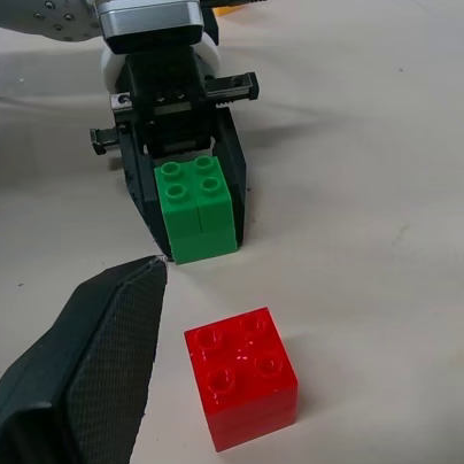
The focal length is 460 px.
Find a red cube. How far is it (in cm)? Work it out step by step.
Position in the image: (244, 374)
Edge pixels: (199, 392), (291, 364)
Apparent size = sqrt((291 - 199)^2 + (392 - 364)^2) = 96 px
Real size ≈ 3.1 cm
Depth = focal length * real size / apparent size = 460 * 3.1 / 96 = 14.9 cm
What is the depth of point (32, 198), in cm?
25.3
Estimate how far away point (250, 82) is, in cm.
23.7
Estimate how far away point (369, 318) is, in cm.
19.9
